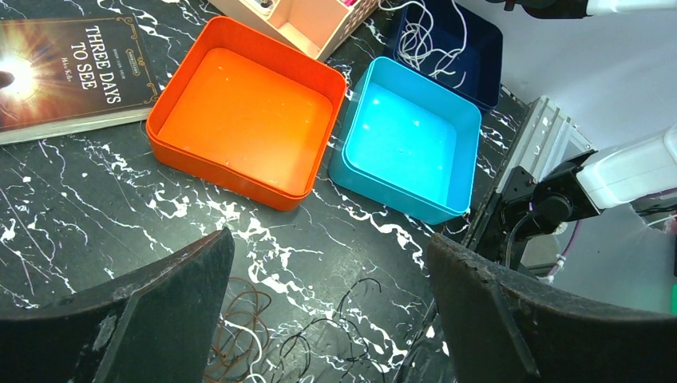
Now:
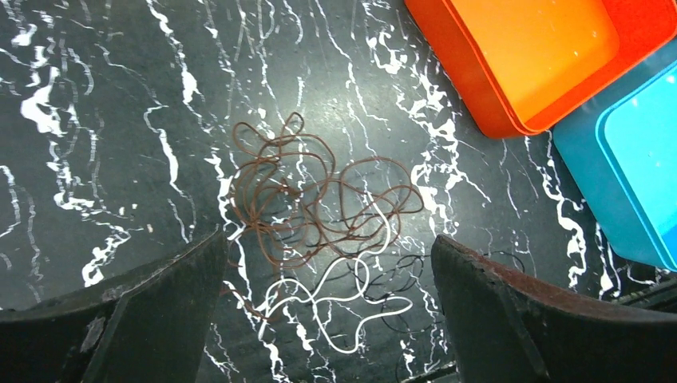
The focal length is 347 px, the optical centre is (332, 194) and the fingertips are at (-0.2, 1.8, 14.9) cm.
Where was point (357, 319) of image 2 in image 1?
out of view
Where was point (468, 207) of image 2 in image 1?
[309, 268]
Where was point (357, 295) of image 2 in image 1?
out of view
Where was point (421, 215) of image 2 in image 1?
[279, 300]
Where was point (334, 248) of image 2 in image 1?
[228, 380]
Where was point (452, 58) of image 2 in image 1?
[221, 178]
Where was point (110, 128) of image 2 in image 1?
out of view
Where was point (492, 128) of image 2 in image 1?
[283, 204]
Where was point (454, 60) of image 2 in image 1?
[223, 178]
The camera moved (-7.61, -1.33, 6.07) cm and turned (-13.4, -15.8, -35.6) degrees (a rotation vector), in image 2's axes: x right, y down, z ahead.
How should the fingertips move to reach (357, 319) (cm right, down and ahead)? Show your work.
In image 1: out of view, so can't triangulate
Estimated depth ~ 34.9 cm
Right of the camera = (x - centre x) * depth / focal length = (357 - 332) * 34.9 / 347 = 2.5 cm
Down from the camera = (y - centre y) * depth / focal length = (319 - 194) * 34.9 / 347 = 12.6 cm
Offset = (right, down, depth) - fingertips = (2.5, 12.6, 34.9) - (-0.2, 1.8, 14.9) = (2.7, 10.8, 20.0) cm
Is that point where the fingertips would close? no
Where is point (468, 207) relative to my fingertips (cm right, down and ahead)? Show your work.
In image 1: (309, 268)
Lens distortion: small
Without the rotation = (309, 268) rotated by (13.4, 15.8, 35.6) degrees = (385, 193)
Disparity in x = 385 - 468 = -83 px
Pixels from centre = 385 - 332 = 53 px
Depth = (focal length * move right - pixels from centre * move ahead) / disparity = (347 * (-7.61) - 53 * 6.07) / (-83) = (-2640.67 - 321.71) / (-83) = -2962.38 / (-83) = 35.7 cm
Right of the camera = (x - centre x) * depth / focal length = (468 - 332) * 35.7 / 347 = 14.0 cm
Down from the camera = (y - centre y) * depth / focal length = (207 - 194) * 35.7 / 347 = 1.3 cm
Offset = (right, down, depth) - fingertips = (14.0, 1.3, 35.7) - (-0.2, 1.8, 14.9) = (14.2, -0.5, 20.8) cm
Is that point where the fingertips would close? no
